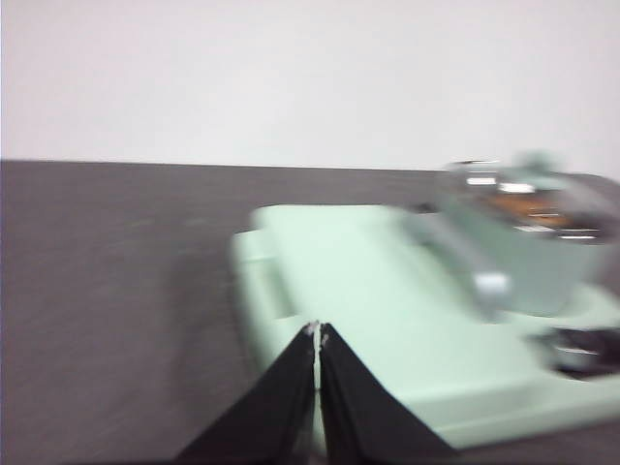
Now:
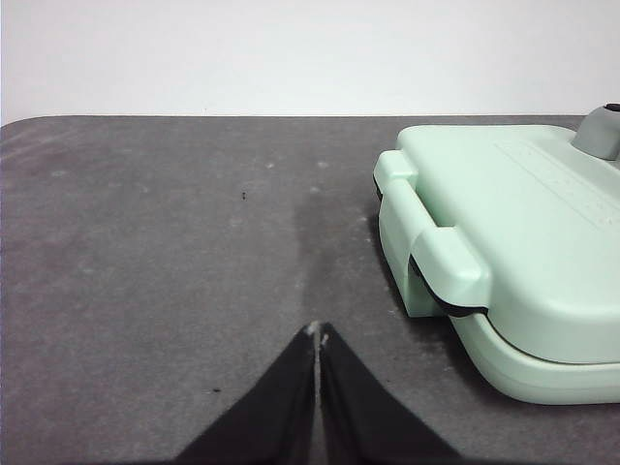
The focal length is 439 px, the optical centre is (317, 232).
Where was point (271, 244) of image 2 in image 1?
[141, 315]
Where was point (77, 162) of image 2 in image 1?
out of view
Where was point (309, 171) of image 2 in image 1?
[179, 231]
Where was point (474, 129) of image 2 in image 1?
[320, 207]
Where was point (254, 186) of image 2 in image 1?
[122, 249]
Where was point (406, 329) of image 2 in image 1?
hidden
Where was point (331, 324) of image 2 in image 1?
[198, 394]
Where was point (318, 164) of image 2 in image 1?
[186, 222]
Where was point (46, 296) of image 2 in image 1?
out of view
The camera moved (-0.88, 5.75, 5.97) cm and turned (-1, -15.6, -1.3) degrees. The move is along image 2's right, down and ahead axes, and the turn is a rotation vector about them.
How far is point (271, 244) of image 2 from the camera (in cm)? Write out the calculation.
Match in image 1: (141, 315)
Lens distortion: small
With the camera's turn undone = (141, 315) rotated by (1, 15.6, 1.3) degrees = (268, 299)
Shift in y = 299 − 244 = 55 px
Pixels from centre = 299 − 232 = 67 px
Depth = (focal length × move down − pixels from centre × move ahead) / shift = (439 × 5.75 − 67 × 5.97) / 55 = (2524.25 − 399.99) / 55 = 2124.26 / 55 = 38.6 cm
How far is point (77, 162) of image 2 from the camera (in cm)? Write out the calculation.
Match in image 1: out of view, so can't triangulate
Depth ≈ 52.2 cm
